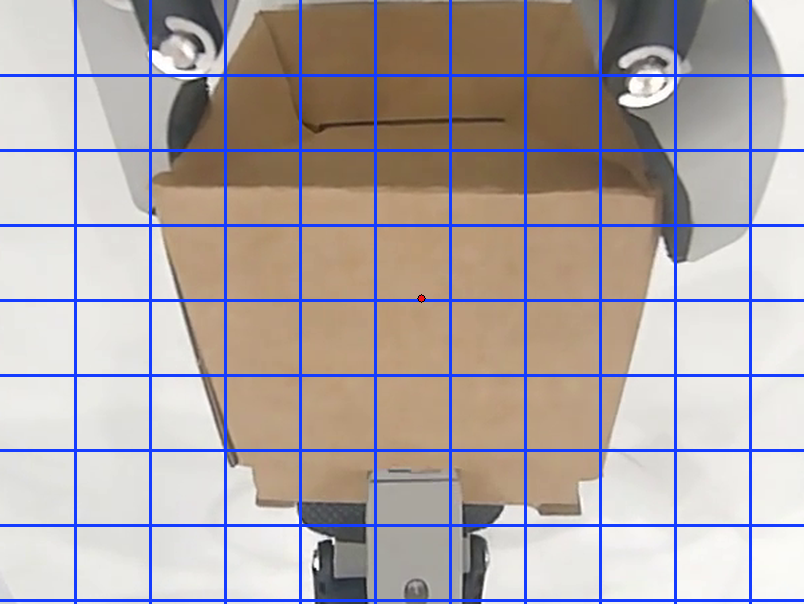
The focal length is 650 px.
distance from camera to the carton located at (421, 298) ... 0.115 metres
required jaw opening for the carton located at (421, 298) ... 0.084 metres
